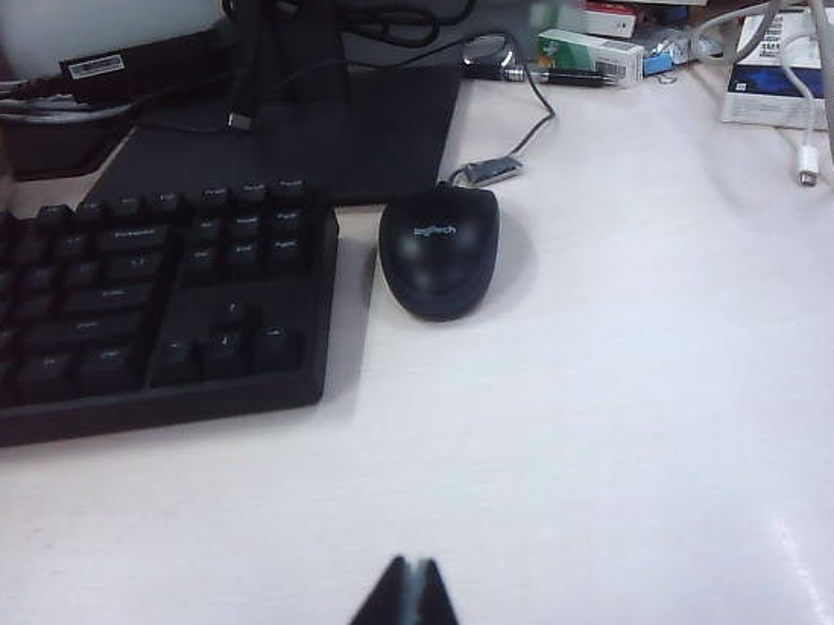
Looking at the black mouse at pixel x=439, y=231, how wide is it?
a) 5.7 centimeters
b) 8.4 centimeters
a
